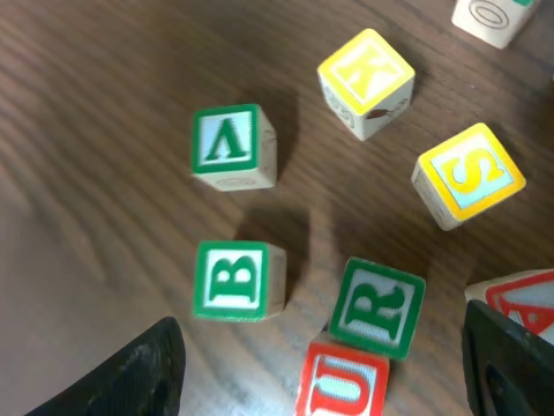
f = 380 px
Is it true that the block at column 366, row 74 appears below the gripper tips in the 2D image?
no

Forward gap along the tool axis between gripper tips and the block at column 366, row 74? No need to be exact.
~9 centimetres

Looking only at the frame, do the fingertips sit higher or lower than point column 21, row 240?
lower

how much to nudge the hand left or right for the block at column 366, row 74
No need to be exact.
right: 2 centimetres

